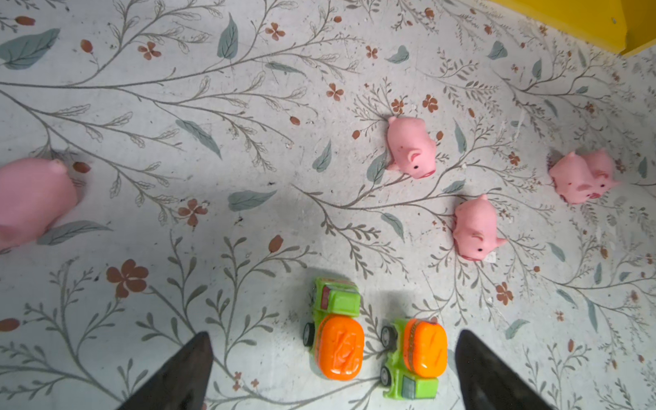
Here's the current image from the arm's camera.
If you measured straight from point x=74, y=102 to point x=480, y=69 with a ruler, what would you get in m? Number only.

0.333

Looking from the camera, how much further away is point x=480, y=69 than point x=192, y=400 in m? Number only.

0.187

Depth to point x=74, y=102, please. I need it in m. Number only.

0.160

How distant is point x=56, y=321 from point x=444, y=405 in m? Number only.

0.245

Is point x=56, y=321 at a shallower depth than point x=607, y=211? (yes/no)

yes

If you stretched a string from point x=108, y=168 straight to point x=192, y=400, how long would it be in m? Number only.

0.137

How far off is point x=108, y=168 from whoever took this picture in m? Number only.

0.161

